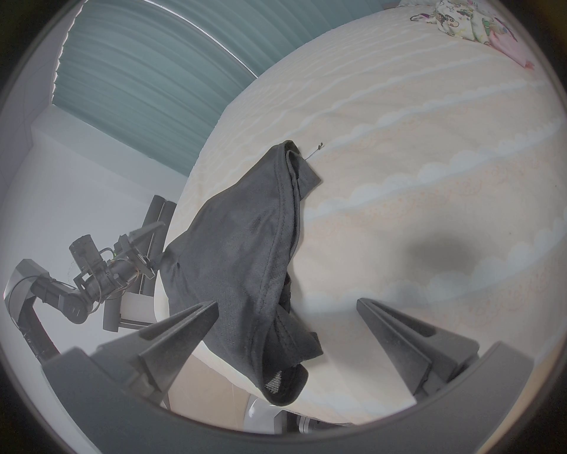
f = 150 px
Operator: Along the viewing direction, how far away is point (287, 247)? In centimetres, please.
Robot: 12.9 centimetres
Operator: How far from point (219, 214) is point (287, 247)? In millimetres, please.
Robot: 139 millimetres
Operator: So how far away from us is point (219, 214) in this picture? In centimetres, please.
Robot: 21.8 centimetres
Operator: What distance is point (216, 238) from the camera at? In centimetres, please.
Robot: 20.1 centimetres
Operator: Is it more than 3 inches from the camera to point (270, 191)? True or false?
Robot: True
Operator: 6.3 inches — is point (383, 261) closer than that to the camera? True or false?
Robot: True
